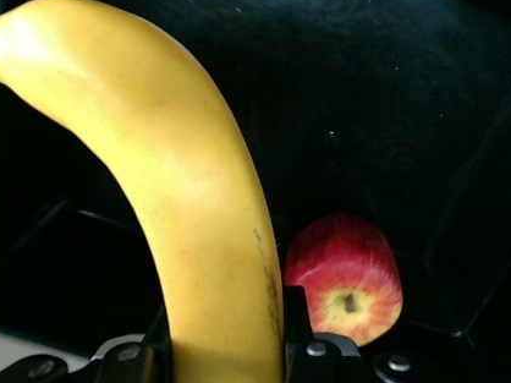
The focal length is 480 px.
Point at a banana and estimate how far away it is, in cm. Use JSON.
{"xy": [95, 67], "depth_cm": 11.5}
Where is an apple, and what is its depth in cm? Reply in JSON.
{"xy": [340, 258], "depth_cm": 26.5}
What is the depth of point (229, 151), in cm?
12.0
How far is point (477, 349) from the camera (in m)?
0.327
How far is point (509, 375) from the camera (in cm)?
29.5
